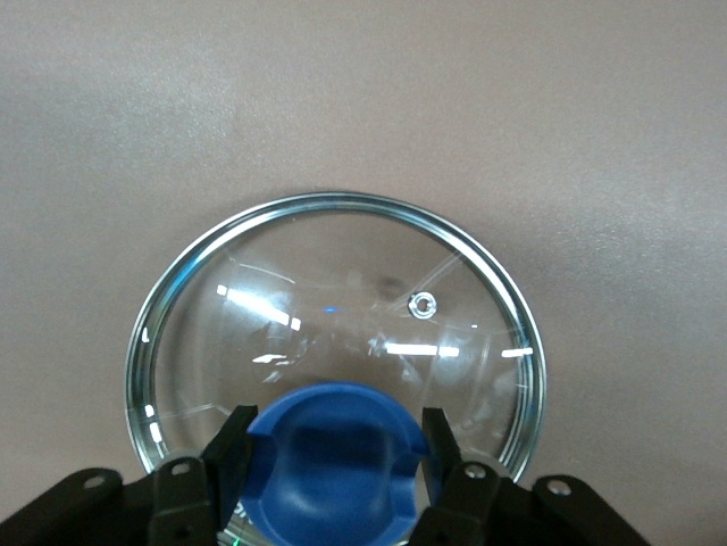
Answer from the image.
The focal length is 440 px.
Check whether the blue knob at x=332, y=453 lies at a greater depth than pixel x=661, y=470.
no
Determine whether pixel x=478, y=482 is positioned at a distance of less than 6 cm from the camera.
no
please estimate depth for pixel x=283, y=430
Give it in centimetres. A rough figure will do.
14
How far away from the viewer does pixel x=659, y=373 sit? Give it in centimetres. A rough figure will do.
19
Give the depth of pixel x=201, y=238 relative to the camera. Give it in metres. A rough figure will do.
0.18
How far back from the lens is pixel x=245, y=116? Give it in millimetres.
173
